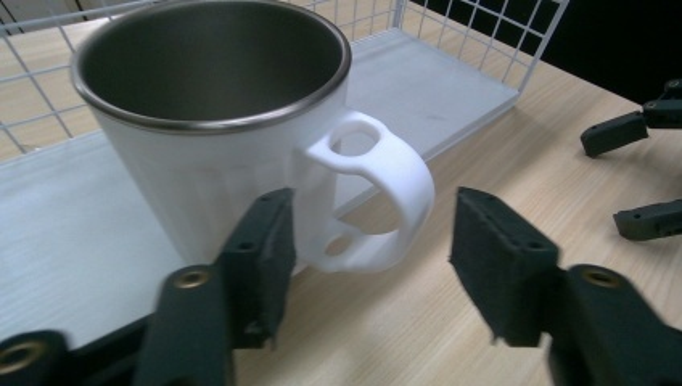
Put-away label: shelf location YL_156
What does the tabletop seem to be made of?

Light wood or wood-effect board

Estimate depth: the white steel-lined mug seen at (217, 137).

Close to 3.9 inches.

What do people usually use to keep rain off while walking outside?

An umbrella

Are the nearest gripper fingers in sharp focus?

No, they are blurry

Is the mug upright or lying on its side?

Upright

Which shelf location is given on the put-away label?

YL_156

